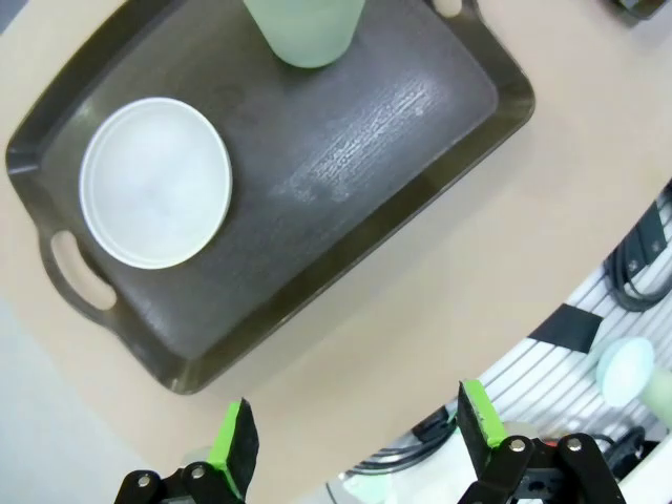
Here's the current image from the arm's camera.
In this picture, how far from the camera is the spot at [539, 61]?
28.3 centimetres
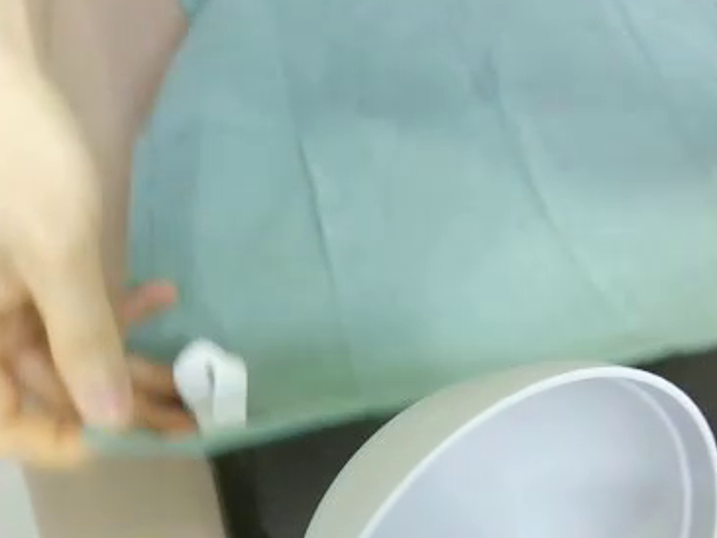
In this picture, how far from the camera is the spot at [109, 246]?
37.9 centimetres
